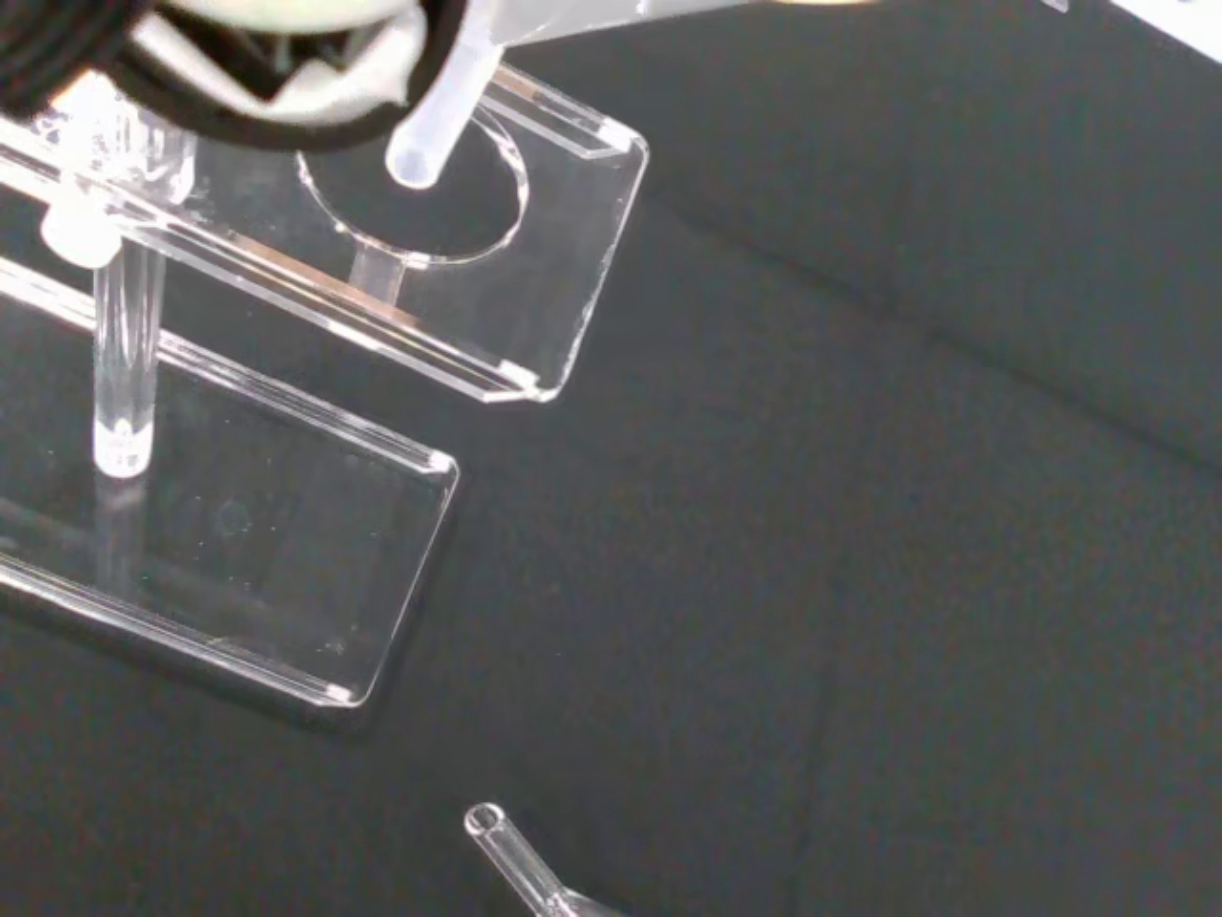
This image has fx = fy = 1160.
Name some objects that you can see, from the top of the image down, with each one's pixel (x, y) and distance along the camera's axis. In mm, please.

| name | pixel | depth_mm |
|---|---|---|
| clear glass tube | [128, 293] | 291 |
| clear glass tube | [487, 824] | 369 |

